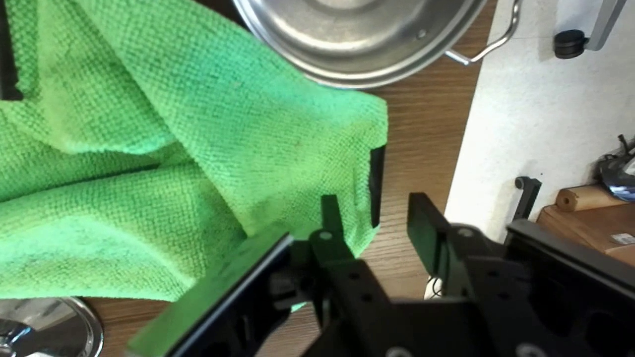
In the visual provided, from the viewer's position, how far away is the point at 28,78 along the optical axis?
0.131 meters

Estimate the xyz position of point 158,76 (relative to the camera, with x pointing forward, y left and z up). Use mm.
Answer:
(127, 55, 36)

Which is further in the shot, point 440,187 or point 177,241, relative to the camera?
point 440,187

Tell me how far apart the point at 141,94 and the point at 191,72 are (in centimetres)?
2.2

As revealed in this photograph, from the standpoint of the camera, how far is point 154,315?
227 mm

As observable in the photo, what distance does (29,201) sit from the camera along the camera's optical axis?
14.7cm

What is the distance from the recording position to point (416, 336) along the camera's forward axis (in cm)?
8.0

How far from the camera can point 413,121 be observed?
0.624 feet

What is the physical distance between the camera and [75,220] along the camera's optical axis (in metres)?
0.148

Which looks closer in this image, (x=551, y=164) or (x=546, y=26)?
(x=546, y=26)

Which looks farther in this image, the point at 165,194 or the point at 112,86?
the point at 165,194

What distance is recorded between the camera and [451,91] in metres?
0.185

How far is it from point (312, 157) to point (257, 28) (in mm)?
57

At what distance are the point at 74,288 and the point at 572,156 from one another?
4.276 ft

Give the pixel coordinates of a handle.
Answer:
[489, 50]

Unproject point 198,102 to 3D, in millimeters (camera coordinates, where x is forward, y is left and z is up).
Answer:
(135, 44, 28)

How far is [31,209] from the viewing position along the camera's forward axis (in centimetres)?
14.6

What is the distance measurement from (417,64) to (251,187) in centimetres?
8.8
